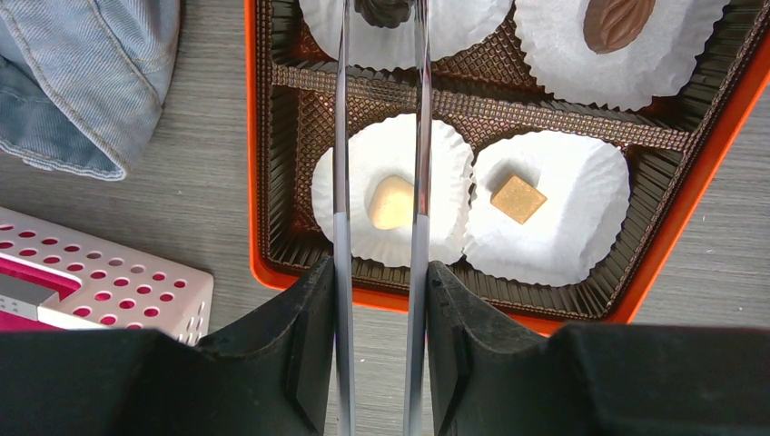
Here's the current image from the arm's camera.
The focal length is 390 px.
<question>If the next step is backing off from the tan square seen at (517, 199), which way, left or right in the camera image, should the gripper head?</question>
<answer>Left</answer>
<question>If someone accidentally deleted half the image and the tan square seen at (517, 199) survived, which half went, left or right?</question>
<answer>Left</answer>
